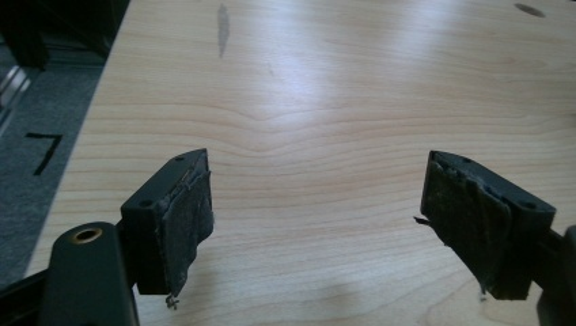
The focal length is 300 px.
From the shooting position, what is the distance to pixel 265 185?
145 mm

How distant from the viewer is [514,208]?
0.066m

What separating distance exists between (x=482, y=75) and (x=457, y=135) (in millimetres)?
113

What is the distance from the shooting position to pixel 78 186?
126 millimetres

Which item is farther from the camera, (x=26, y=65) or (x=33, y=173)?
(x=26, y=65)

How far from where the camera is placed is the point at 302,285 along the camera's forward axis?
116mm

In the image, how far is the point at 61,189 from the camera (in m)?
0.123

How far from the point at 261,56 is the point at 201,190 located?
16.2cm

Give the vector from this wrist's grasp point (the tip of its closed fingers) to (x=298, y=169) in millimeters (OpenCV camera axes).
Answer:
(-5, 1, 44)

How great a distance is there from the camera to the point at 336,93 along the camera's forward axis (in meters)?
0.208

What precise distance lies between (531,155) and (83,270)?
0.846 ft

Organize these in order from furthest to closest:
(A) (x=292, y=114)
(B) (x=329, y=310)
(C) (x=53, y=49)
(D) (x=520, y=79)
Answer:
(C) (x=53, y=49) > (D) (x=520, y=79) > (A) (x=292, y=114) > (B) (x=329, y=310)

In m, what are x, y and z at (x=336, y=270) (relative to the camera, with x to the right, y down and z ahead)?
(0.020, 0.045, 0.123)

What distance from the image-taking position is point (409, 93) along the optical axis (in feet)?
0.746

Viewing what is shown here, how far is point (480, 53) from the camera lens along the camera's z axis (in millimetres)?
306

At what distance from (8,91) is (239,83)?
4.381 feet

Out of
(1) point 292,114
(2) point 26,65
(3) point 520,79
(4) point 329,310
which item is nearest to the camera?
(4) point 329,310

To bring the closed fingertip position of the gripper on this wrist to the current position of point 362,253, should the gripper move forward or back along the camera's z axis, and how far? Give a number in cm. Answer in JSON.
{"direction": "forward", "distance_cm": 1.9}

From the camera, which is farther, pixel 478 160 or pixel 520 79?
pixel 520 79

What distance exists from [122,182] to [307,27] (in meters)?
0.210

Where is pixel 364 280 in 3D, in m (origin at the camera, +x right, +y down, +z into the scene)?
(0.032, 0.049, 0.123)

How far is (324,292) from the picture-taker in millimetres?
116

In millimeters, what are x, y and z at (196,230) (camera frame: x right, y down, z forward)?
(-26, 19, 83)

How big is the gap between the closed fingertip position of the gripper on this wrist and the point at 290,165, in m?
0.046

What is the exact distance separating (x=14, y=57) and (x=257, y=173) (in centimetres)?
155.8

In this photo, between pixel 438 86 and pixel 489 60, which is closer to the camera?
pixel 438 86

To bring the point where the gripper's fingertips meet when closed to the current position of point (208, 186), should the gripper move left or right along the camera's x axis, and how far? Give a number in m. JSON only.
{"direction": "left", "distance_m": 0.034}
